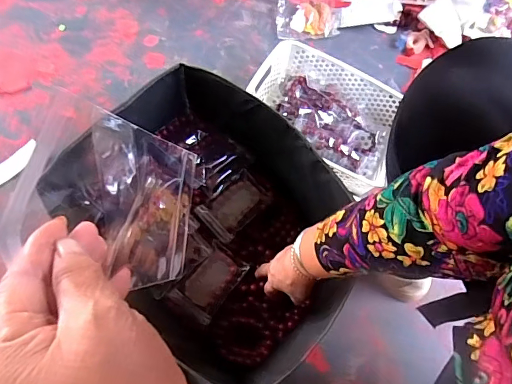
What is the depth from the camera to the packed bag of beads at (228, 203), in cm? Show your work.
Edges: (208, 229), (258, 181)
Actual span across the view ≈ 11.9 cm
Span in the image = √((258 − 208)² + (229 − 181)²) = 69 px
Focal length ≈ 400 px
Distance = focal length × actual span ÷ span in the image = 400 × 11.9 ÷ 69 = 69.0 cm
